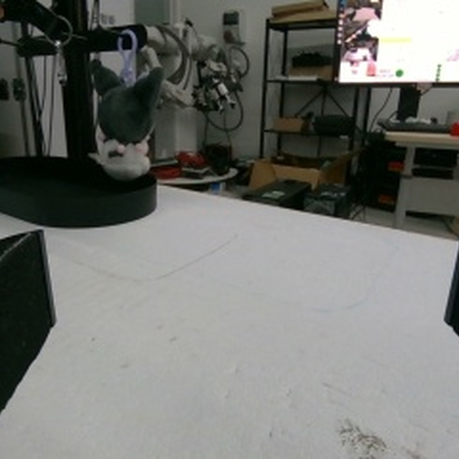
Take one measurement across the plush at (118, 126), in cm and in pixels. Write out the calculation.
Real span ≈ 10.0 cm
Opposite edges: (111, 174), (125, 85)
Apparent span = √((125 − 111)² + (174 − 85)²) = 90 px
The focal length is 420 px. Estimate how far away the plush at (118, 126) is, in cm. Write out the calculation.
Distance from the camera = focal length × real span ÷ apparent span = 420 × 10.0 ÷ 90 = 46.7 cm
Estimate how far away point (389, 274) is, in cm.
31.8
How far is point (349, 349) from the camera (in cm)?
22.7
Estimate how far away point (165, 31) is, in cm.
292.4
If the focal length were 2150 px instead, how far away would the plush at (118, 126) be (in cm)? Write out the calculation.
Distance from the camera = focal length × real span ÷ apparent span = 2150 × 10.0 ÷ 90 = 238.9 cm
